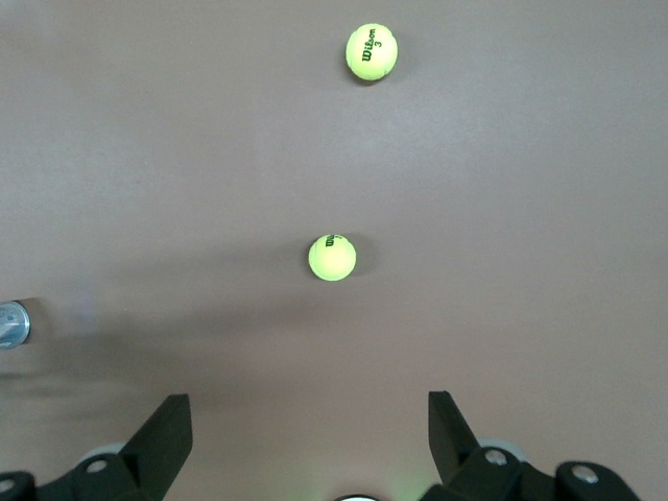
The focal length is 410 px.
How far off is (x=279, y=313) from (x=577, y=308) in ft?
1.534

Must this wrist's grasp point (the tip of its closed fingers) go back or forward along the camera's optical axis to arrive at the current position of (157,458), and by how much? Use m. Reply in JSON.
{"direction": "back", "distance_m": 0.042}

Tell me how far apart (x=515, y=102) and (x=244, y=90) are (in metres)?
0.386

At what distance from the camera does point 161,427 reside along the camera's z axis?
0.423 feet

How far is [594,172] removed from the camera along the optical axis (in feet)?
1.915

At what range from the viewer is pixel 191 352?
66.3cm

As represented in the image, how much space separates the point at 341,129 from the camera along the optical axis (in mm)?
586

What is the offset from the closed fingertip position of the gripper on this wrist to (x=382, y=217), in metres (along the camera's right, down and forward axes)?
(0.080, -0.112, 0.445)

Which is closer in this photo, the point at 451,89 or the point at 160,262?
the point at 451,89

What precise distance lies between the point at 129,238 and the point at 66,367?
0.259m

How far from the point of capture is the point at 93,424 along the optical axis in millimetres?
694

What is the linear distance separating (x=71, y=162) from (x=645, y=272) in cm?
89.1

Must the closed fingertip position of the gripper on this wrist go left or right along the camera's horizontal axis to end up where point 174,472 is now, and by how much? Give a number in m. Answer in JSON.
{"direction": "left", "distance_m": 0.044}

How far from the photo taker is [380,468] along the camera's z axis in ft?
2.271

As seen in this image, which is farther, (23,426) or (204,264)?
(23,426)

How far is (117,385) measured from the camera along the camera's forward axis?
26.76 inches

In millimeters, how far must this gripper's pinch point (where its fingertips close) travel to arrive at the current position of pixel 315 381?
525

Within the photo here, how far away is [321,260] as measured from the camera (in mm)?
563

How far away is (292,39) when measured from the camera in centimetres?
56.5

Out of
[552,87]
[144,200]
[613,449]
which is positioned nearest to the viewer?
[552,87]

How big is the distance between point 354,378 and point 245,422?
7.99 inches

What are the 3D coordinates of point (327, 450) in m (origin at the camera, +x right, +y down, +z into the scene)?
(-0.016, 0.340, 0.690)

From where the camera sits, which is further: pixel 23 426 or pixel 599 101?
pixel 23 426

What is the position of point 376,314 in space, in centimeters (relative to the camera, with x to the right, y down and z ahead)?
(6.3, 9.9, 63.9)

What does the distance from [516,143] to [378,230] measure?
9.22 inches

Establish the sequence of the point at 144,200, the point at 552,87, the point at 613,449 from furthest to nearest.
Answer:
the point at 613,449 → the point at 144,200 → the point at 552,87

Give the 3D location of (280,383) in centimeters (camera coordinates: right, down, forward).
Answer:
(-9.3, 21.8, 66.8)
